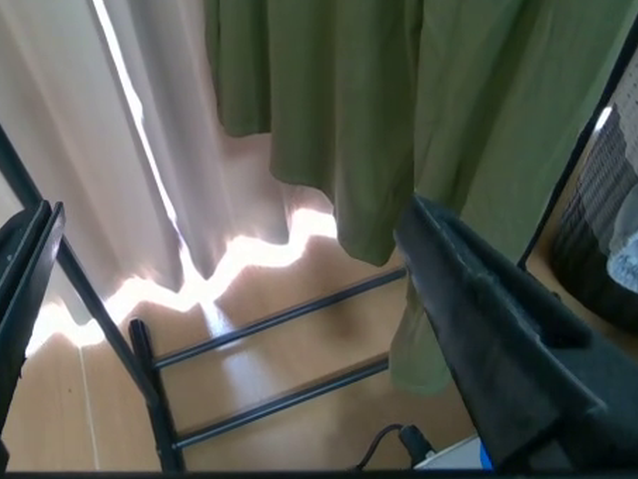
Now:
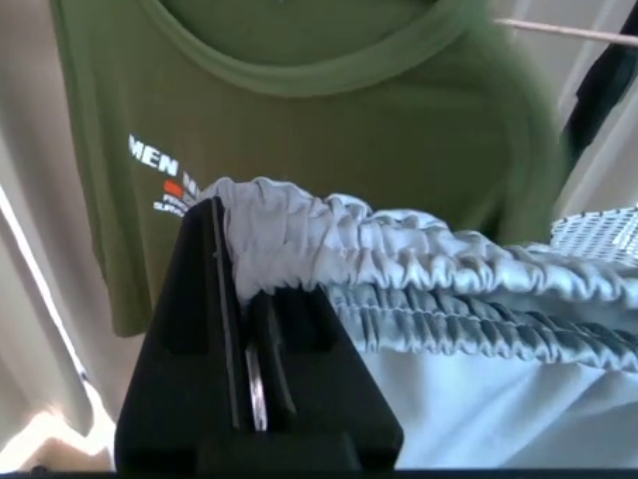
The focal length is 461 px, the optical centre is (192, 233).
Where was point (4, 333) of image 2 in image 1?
[101, 160]
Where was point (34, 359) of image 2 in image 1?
[128, 197]
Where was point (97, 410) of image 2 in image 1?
[187, 268]
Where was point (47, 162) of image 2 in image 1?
out of view
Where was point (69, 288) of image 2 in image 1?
[161, 103]
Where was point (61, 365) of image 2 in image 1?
[153, 207]
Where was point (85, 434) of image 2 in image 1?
[177, 290]
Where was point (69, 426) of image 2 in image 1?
[160, 284]
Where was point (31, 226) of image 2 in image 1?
[124, 19]
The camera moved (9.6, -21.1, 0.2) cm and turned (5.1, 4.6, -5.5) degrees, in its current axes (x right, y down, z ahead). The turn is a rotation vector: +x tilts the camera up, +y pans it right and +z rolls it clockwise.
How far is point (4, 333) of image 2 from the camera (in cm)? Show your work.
Same point in image 1: (101, 160)
Lens distortion: small
Corrected for the turn = (101, 160) rotated by (-5.1, -4.6, 5.5) degrees = (69, 190)
Parallax in y = 190 - 333 = -143 px
Pixels from centre = 190 - 233 = -43 px
Depth = (focal length × move down - pixels from centre × move ahead) / parallax = (461 × (-21.1) - (-43) × 0.2) / (-143) = (-9727.1 - (-8.6)) / (-143) = -9718.5 / (-143) = 68.0 cm
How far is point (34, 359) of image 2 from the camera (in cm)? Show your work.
Same point in image 1: (128, 197)
Lens distortion: small
Corrected for the turn = (128, 197) rotated by (-5.1, -4.6, 5.5) degrees = (92, 230)
Parallax in y = 230 - 359 = -129 px
Pixels from centre = 230 - 233 = -3 px
Depth = (focal length × move down - pixels from centre × move ahead) / parallax = (461 × (-21.1) - (-3) × 0.2) / (-129) = (-9727.1 - (-0.6)) / (-129) = -9726.5 / (-129) = 75.4 cm
